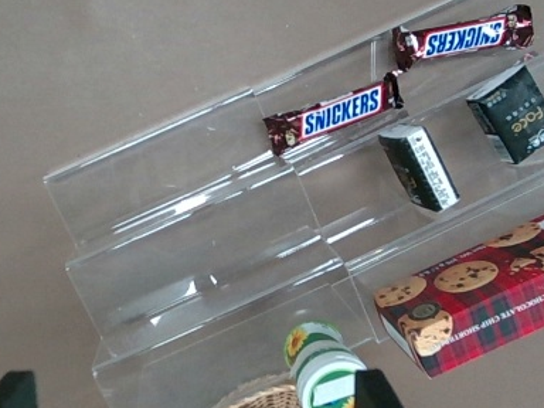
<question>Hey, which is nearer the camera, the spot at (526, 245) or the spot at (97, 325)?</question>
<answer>It looks like the spot at (526, 245) is nearer.</answer>
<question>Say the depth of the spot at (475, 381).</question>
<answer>Looks like 0.647 m.</answer>
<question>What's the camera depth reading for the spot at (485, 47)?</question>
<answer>The spot at (485, 47) sits about 0.553 m away.</answer>
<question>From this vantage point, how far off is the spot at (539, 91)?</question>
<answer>Roughly 0.504 m from the viewpoint.</answer>
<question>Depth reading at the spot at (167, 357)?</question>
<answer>Roughly 0.537 m from the viewpoint.</answer>
